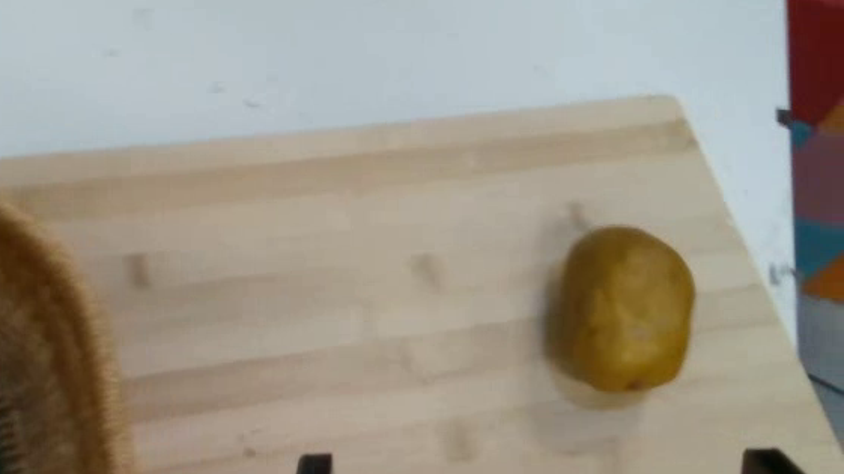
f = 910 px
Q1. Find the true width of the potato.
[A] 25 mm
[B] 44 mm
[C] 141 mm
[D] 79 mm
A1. [D] 79 mm

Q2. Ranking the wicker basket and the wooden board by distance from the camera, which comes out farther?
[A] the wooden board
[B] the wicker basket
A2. [A] the wooden board

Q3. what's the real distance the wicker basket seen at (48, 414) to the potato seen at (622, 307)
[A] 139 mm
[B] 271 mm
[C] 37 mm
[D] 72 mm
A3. [B] 271 mm

